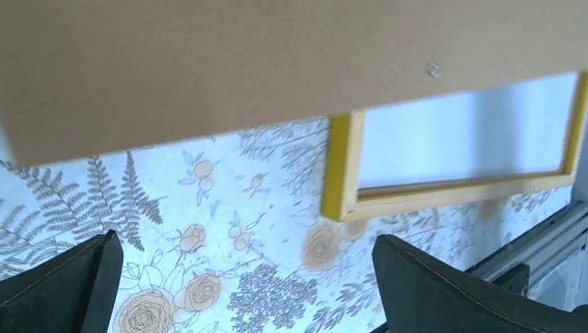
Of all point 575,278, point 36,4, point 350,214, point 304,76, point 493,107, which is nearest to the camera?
point 36,4

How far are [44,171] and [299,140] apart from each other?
0.168 metres

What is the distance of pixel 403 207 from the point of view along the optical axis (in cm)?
38.6

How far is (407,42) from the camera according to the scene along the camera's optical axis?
202 millimetres

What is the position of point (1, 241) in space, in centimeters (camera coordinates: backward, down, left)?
(-20.4, 3.7, 14.4)

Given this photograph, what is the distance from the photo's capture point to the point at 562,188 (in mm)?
655

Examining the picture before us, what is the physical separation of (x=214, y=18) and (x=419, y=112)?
26.9cm

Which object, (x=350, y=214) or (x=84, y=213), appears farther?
(x=350, y=214)

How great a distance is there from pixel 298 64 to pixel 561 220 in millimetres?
630

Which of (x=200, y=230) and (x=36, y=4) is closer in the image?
(x=36, y=4)

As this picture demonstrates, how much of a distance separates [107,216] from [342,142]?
0.172m

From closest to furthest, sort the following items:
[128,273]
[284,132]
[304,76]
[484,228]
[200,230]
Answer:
[304,76] → [128,273] → [200,230] → [284,132] → [484,228]

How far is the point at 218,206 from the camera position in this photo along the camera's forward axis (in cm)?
28.5

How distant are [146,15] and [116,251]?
0.090m

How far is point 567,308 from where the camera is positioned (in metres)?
0.755

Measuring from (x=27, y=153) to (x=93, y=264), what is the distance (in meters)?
0.076

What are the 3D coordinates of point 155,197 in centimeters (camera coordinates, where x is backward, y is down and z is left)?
(-25.5, 1.8, 8.2)

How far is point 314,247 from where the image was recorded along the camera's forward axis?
34.9 centimetres

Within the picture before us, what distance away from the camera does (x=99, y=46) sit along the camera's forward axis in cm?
16.5

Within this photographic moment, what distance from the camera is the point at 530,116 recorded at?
1.771 feet

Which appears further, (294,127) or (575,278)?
(575,278)

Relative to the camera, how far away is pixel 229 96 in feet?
0.607

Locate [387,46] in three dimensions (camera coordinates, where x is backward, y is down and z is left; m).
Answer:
(-0.200, -0.052, -0.040)
